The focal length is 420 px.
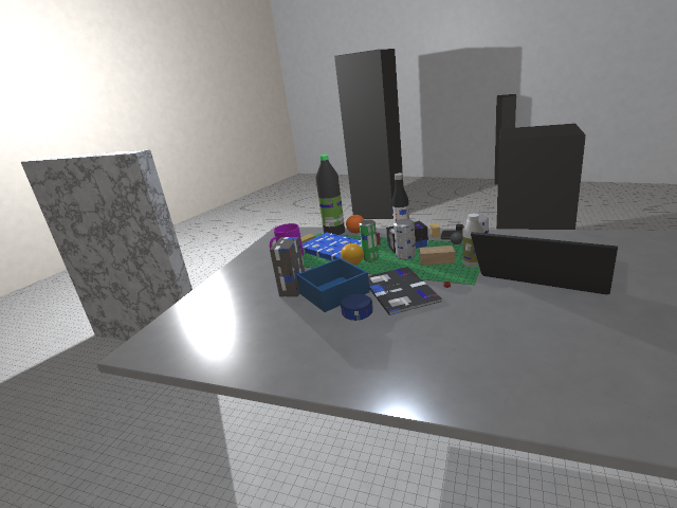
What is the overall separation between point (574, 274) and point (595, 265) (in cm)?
6.7

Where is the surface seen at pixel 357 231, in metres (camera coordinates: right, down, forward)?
(0.072, -0.089, 1.629)

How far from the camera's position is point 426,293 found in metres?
1.143

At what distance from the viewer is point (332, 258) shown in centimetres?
143.3

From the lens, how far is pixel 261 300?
1250 mm

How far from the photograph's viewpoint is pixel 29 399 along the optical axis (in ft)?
6.606

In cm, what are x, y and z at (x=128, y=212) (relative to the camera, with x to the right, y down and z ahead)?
(-98.2, -19.5, 194.9)

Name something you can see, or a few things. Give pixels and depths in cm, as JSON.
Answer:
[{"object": "can", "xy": [404, 238], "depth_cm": 134.2}, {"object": "bottle", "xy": [400, 200], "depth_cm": 150.8}, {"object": "laptop", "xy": [546, 261], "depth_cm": 103.9}]

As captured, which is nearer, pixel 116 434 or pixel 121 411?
pixel 116 434

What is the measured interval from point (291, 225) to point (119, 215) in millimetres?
988

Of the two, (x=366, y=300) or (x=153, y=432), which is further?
(x=153, y=432)

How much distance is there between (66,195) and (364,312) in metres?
1.764

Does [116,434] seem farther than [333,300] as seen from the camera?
Yes

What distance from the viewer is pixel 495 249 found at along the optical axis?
1.082 meters

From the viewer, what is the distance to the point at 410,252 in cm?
136.4

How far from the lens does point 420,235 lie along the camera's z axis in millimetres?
1432

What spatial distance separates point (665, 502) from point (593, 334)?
733 millimetres

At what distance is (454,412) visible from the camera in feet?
2.514
